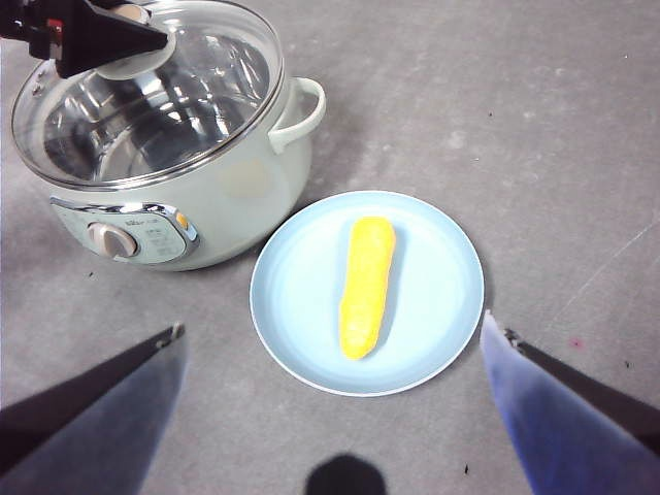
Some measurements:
so is the corn left of the tool tip or what
Reply YES or NO.
NO
so is the plate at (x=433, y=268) left of the tool tip or what
Reply YES or NO.
NO
By how much should the gripper move forward to bring its tips level with the corn?
It's 23.0 cm.
